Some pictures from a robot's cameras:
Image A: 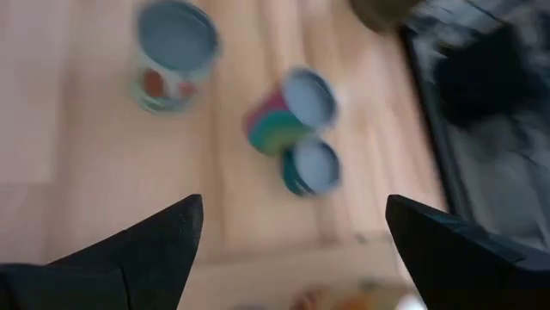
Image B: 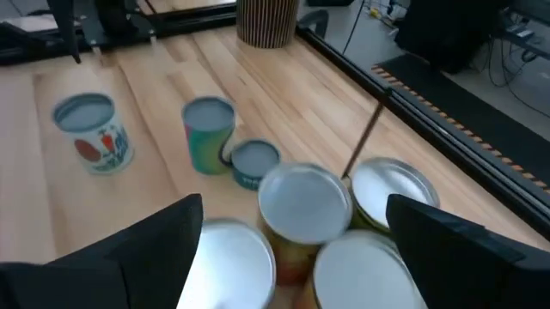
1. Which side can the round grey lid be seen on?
right
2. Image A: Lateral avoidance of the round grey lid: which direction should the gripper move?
right
